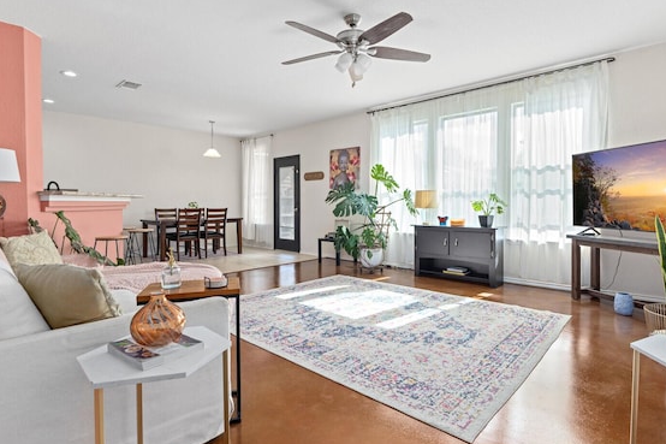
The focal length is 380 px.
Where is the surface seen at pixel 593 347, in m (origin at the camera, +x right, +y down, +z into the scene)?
(1.84, 0.88, 2.61)

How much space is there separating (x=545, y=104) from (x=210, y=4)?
11.9 feet

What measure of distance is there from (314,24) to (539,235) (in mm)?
3363

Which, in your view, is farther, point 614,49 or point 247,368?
point 614,49

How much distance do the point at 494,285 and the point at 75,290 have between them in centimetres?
419

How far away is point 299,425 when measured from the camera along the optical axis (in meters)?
1.76

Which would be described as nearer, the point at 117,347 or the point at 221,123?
the point at 117,347

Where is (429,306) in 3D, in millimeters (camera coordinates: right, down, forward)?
(941, 813, 3627)

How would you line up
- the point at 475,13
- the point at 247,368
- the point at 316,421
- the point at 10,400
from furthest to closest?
1. the point at 475,13
2. the point at 247,368
3. the point at 316,421
4. the point at 10,400

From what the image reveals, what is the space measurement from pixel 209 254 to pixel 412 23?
5.62 metres

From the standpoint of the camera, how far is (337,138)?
6730mm

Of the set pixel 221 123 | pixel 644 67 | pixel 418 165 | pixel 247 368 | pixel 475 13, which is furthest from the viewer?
pixel 221 123

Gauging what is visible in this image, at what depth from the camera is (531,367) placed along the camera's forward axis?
229cm

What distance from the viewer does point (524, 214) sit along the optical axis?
4.43 metres

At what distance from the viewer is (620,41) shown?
3464 mm

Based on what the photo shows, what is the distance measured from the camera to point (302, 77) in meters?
4.54

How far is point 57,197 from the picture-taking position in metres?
3.57

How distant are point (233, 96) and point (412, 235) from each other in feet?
10.8

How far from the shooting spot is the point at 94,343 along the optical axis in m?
1.31

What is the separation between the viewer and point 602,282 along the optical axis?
13.0ft

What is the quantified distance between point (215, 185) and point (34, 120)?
16.4 feet

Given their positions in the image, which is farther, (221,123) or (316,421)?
(221,123)

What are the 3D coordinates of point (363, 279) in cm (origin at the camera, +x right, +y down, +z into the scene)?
(41, 75, 494)
